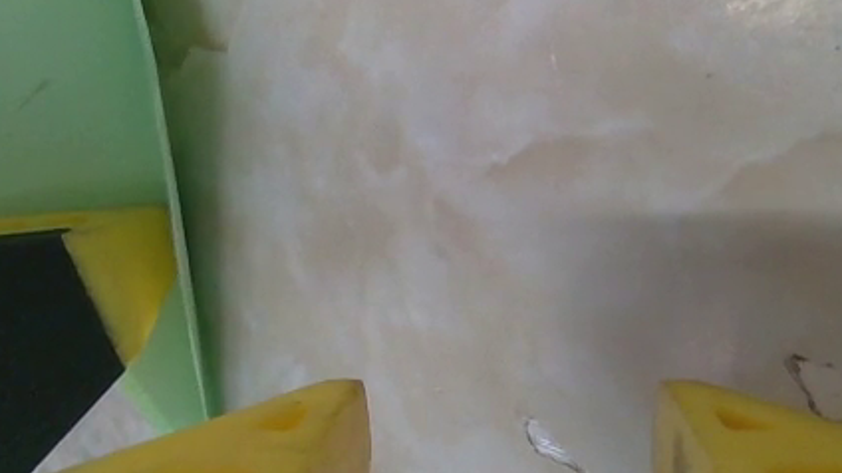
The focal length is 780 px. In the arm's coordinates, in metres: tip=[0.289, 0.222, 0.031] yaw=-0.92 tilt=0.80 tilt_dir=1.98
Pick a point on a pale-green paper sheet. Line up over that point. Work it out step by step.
Pale-green paper sheet: pixel (10, 36)
Where the gripper would land: (621, 348)
Gap right in the picture ≈ -0.161 m
Gap up in the picture ≈ 0.028 m
Picture right, in the arm's axes = (cos(yaw), sin(yaw)) = (cos(-0.92), sin(-0.92)) = (0.606, -0.796)
Picture up, in the arm's axes = (-sin(yaw), cos(yaw)) = (0.796, 0.606)
Move = gap right × picture right + gap up × picture up = -0.161 × (0.606, -0.796) + 0.028 × (0.796, 0.606) = (-0.075, 0.145) m
New position = tip + move = (0.289, 0.222) + (-0.075, 0.145) = (0.214, 0.367) m
Distance to move = √((-0.075)² + 0.145²) = 0.163 m
Lined up before the move (within 0.02 m)? 0.163 ≥ 0.02, so no
